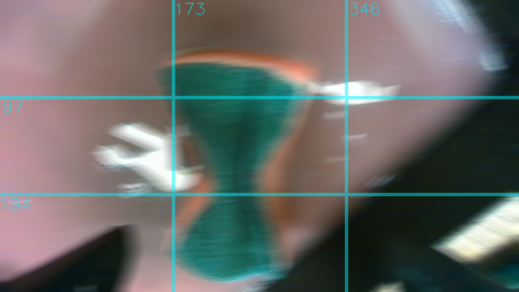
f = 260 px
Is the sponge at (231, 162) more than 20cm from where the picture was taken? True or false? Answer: False.
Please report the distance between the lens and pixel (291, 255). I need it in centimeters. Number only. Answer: 14.2
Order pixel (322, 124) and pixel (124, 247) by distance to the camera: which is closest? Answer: pixel (124, 247)
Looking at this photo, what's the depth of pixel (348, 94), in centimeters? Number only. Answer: 11.1
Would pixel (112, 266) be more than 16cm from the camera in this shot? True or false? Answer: False.
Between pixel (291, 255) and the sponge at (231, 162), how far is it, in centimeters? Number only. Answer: 7.4
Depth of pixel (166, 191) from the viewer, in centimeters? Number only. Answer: 12.9
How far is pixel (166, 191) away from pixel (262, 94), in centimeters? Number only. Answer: 7.4
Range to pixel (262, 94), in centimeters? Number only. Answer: 8.8
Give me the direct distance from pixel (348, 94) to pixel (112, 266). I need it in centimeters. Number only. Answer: 10.7
